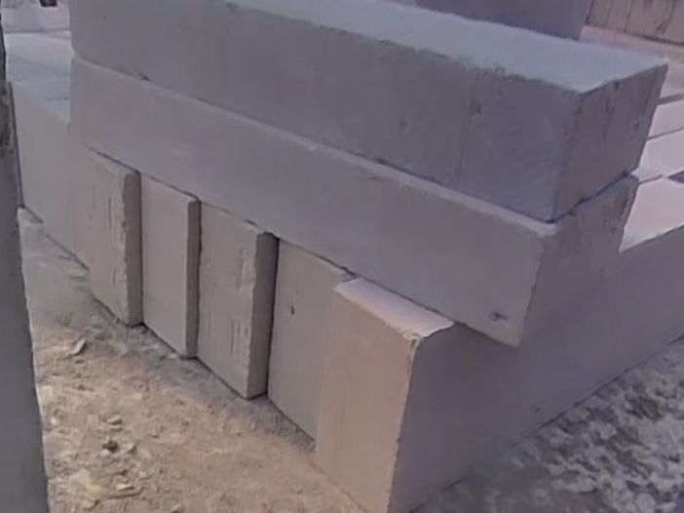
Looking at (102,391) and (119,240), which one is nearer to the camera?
(102,391)

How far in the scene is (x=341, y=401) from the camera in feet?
2.16

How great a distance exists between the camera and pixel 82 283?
100.8 cm

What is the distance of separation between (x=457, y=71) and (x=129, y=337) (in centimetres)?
54.0

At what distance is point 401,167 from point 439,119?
54 millimetres

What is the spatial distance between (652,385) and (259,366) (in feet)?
1.65

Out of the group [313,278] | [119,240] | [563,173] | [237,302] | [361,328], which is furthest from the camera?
[119,240]

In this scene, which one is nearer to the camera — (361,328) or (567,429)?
(361,328)

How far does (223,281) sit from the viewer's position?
78.4 cm

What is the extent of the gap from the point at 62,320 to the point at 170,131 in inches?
11.42

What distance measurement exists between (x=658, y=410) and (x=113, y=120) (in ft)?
2.37

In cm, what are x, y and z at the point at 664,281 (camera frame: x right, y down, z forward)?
(38.9, 3.0, 88.0)

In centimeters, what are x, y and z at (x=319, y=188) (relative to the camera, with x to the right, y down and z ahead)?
(-2.1, -6.1, 65.3)

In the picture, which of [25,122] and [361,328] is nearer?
[361,328]

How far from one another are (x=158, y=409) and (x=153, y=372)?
6.9cm

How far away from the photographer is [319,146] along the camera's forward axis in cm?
66.0

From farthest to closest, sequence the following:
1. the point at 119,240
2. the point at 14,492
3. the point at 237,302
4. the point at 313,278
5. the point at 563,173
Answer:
1. the point at 119,240
2. the point at 237,302
3. the point at 313,278
4. the point at 563,173
5. the point at 14,492

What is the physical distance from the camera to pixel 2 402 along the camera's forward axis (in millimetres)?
254

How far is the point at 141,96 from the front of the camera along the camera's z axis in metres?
0.77

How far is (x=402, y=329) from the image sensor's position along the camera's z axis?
22.71 inches

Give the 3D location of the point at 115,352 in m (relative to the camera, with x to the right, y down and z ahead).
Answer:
(-0.268, 0.114, 0.863)

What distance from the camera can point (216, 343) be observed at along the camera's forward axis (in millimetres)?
822

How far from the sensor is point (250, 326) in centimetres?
76.2
